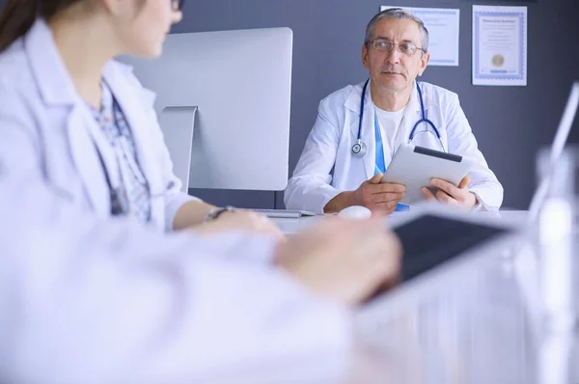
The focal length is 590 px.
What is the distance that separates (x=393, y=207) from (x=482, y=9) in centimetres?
195

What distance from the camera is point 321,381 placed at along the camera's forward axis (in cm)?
41

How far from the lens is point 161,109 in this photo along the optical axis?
1526mm

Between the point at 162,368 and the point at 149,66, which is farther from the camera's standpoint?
the point at 149,66

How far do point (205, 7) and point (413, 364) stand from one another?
2.88 metres

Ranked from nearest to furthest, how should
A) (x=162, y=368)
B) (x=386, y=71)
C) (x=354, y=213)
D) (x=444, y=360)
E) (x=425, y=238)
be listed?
(x=162, y=368) → (x=444, y=360) → (x=425, y=238) → (x=354, y=213) → (x=386, y=71)

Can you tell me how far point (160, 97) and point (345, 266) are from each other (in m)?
1.15

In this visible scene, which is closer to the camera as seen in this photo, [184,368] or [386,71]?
[184,368]

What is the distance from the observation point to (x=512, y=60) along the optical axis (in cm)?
323

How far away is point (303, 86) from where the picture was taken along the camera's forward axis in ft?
10.3

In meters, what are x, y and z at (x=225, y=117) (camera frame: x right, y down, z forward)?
(-0.16, -0.19, 1.49)

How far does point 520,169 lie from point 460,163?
6.20 ft

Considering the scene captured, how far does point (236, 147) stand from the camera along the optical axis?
1482 mm

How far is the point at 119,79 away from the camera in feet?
3.58

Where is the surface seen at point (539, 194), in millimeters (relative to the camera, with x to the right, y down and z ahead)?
(331, 3, 786)

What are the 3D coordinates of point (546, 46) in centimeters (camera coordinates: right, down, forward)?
(141, -80, 326)

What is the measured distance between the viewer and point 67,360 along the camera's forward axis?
0.38 metres

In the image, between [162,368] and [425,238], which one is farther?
[425,238]

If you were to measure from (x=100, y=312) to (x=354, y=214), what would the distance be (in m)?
1.10

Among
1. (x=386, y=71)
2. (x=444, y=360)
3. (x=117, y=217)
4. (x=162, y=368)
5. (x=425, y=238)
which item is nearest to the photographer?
(x=162, y=368)

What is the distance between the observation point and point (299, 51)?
312cm

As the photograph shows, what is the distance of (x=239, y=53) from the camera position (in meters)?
1.46

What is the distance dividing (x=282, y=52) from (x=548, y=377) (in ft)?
3.50
